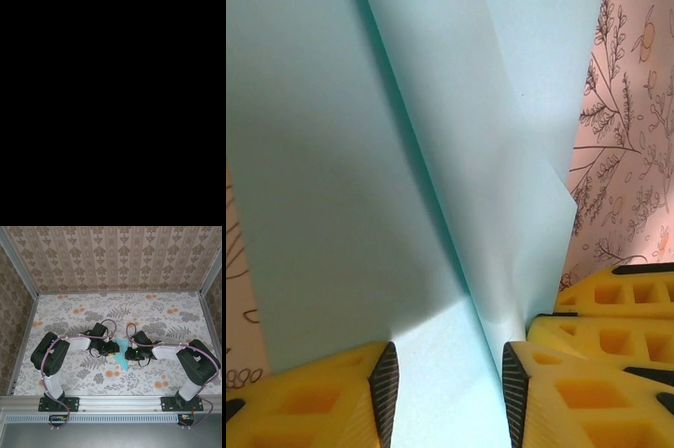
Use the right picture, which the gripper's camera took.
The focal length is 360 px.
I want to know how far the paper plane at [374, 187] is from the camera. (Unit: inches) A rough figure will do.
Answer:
3
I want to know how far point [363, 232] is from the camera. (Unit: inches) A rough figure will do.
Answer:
3
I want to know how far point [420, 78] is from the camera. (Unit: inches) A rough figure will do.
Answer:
3
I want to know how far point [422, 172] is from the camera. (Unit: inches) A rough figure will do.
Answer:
3
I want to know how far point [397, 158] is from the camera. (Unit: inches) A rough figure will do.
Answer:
3
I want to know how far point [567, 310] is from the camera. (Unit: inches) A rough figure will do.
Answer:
5
